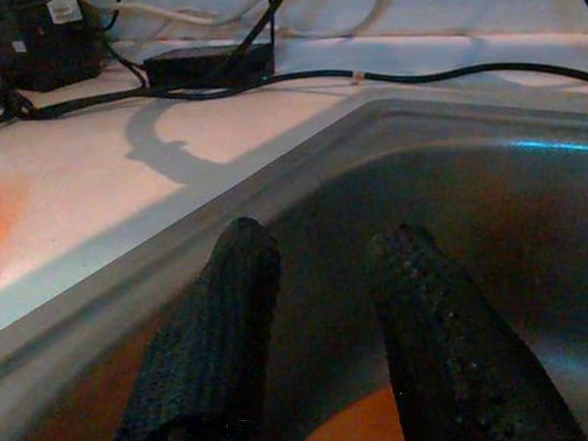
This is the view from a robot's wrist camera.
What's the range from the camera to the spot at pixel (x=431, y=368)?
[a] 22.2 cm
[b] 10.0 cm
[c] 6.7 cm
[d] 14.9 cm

[c] 6.7 cm

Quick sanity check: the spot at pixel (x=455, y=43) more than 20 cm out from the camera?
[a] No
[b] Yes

[b] Yes

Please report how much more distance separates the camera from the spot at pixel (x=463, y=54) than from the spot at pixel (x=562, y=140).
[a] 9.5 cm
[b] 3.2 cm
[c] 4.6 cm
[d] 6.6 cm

[a] 9.5 cm

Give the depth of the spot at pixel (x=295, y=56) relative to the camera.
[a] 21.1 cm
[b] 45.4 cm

[b] 45.4 cm

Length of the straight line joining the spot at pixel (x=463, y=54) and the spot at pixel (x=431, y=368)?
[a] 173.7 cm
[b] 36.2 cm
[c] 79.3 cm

[b] 36.2 cm

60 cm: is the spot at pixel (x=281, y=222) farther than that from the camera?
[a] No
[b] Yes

[a] No

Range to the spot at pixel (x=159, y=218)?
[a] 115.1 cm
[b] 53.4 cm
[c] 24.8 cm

[c] 24.8 cm

